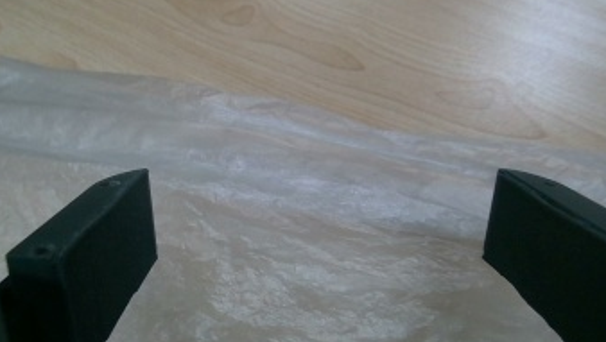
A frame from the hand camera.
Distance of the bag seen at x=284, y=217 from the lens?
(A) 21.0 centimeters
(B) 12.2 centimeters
B
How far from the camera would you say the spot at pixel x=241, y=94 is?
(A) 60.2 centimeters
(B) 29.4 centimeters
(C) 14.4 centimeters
C
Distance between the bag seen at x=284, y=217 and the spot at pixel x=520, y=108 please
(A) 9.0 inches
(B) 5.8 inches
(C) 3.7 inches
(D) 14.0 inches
C
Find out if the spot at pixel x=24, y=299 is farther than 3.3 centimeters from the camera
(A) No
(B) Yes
B
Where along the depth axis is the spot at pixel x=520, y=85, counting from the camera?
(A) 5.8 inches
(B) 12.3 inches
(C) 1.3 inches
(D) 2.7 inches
A
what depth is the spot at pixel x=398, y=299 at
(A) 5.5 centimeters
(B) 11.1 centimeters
B
